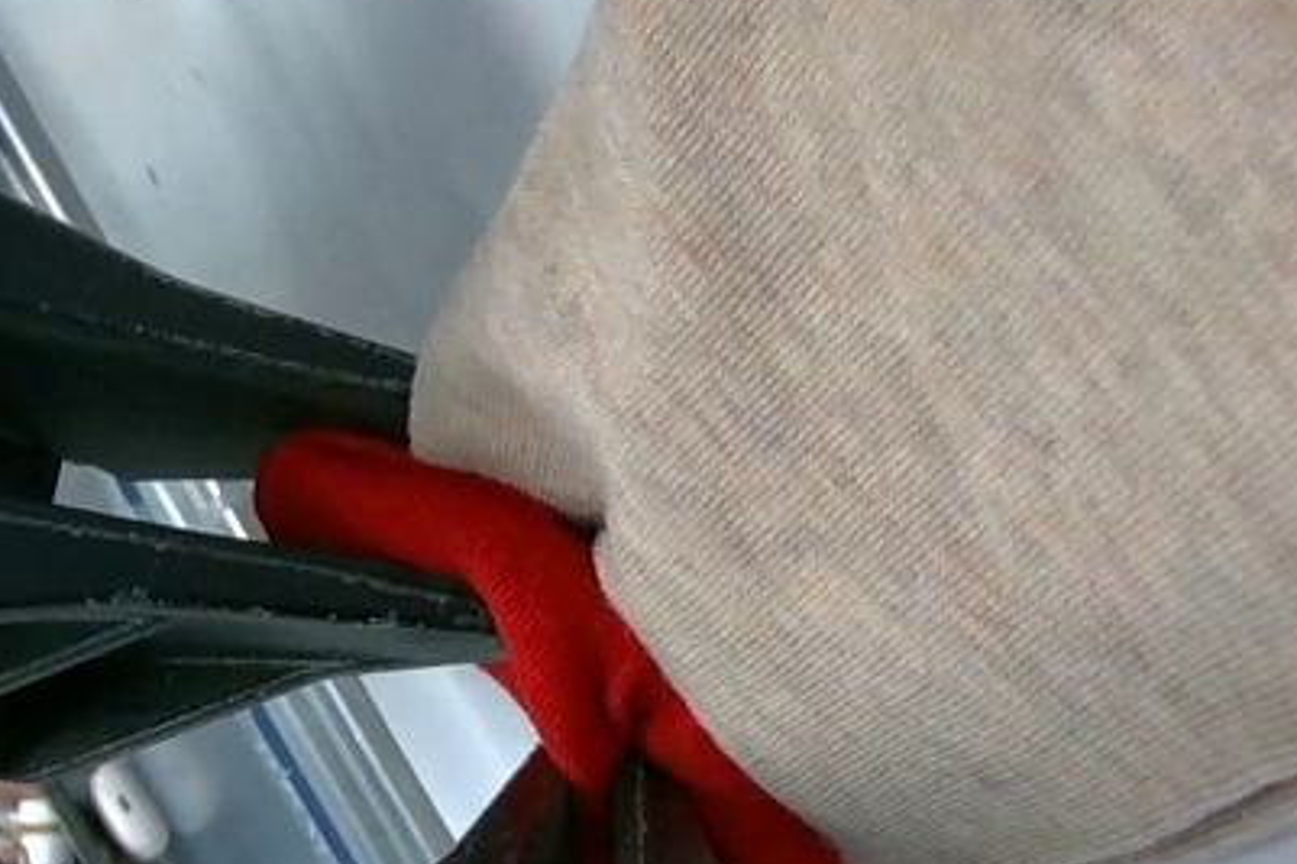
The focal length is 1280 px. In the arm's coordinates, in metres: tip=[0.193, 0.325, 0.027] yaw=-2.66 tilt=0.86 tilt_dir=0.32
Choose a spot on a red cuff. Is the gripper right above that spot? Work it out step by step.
Red cuff: at (580, 674)
Spot straight below the gripper: (711, 704)
Error right in the picture: about 0.006 m (measured in the arm's xy plane; from this camera angle, the point appears left of the landing spot)
Error up in the picture: about 0.026 m
Picture right, in the arm's axes = (cos(yaw), sin(yaw)) = (cos(-2.66), sin(-2.66)) = (-0.886, -0.463)
Picture up, in the arm's axes = (-sin(yaw), cos(yaw)) = (0.463, -0.886)
Move = error right * picture right + error up * picture up = 0.006 * (-0.886, -0.463) + 0.026 * (0.463, -0.886) = (0.007, -0.026) m
Target = tip + move = (0.193, 0.325) + (0.007, -0.026) = (0.200, 0.299) m
Length of the move = sqrt(0.007^2 + (-0.026)^2) = 0.027 m
Lined up (within 0.02 m)? 0.027 >= 0.02, so no
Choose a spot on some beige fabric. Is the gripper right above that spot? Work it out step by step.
Beige fabric: at (1062, 292)
Spot straight below the gripper: (711, 704)
Error right in the picture: about 0.036 m
Error up in the picture: about 0.074 m
Picture right, in the arm's axes = (cos(yaw), sin(yaw)) = (cos(-2.66), sin(-2.66)) = (-0.886, -0.463)
Picture up, in the arm's axes = (-sin(yaw), cos(yaw)) = (0.463, -0.886)
Move = error right * picture right + error up * picture up = 0.036 * (-0.886, -0.463) + 0.074 * (0.463, -0.886) = (0.002, -0.082) m
Target = tip + move = (0.193, 0.325) + (0.002, -0.082) = (0.195, 0.243) m
Length of the move = sqrt(0.002^2 + (-0.082)^2) = 0.082 m
Lined up (within 0.02 m)? 0.082 >= 0.02, so no
